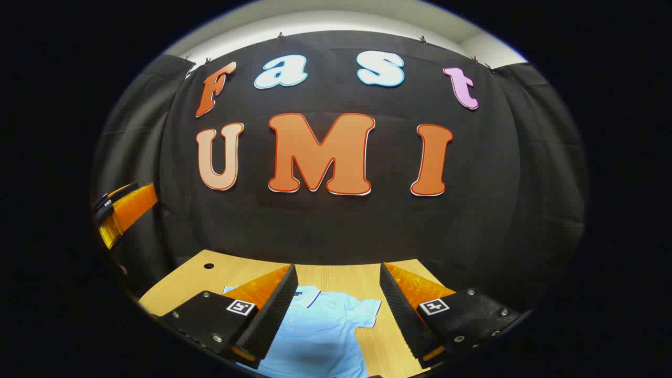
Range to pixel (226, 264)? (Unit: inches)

21 in.

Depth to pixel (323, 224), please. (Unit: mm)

596 mm.

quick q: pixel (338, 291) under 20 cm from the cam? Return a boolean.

False

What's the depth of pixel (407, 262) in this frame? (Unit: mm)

653 mm.

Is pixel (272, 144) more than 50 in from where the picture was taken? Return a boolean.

False

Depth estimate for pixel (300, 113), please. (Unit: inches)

20 in.

